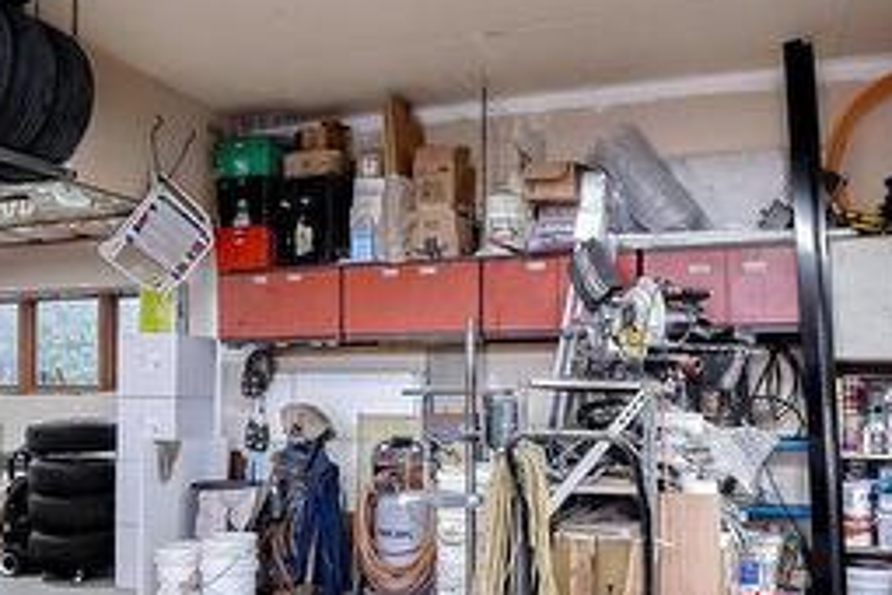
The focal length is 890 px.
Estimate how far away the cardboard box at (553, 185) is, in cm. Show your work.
Edge pixels: (523, 183), (580, 183)
True span: about 36.0 cm
Span in pixels = 580 - 523 = 57 px
Depth = focal length * true span / span in pixels = 890 * 36.0 / 57 = 562.1 cm
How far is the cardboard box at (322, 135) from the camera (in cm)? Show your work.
Edge pixels: (294, 136), (350, 138)
True span: about 40.0 cm
Span in pixels = sqrt((350 - 294)^2 + (138 - 136)^2) = 56 px
Depth = focal length * true span / span in pixels = 890 * 40.0 / 56 = 635.7 cm
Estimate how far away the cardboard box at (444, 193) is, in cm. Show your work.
Edge pixels: (414, 189), (475, 194)
True span: about 40.6 cm
Span in pixels = sqrt((475 - 414)^2 + (194 - 189)^2) = 61 px
Depth = focal length * true span / span in pixels = 890 * 40.6 / 61 = 592.4 cm
